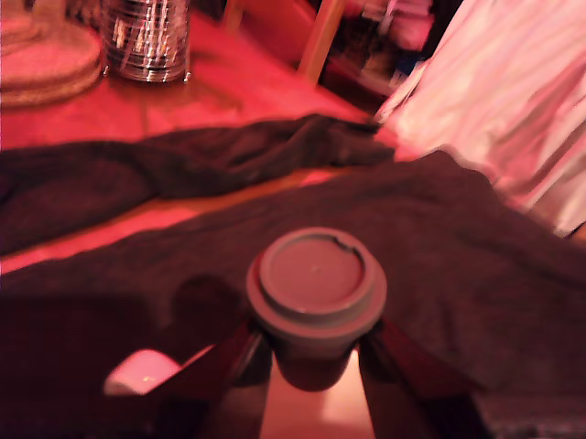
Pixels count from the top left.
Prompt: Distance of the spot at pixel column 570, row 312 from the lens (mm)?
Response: 285mm.

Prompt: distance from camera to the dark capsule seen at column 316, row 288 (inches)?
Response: 3.6in.

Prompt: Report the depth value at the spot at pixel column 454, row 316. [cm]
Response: 26.2cm.

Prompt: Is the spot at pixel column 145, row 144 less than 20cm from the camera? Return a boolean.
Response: False

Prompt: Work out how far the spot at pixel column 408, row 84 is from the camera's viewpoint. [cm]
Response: 59.9cm.

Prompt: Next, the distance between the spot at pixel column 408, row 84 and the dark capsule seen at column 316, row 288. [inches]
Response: 22.5in.

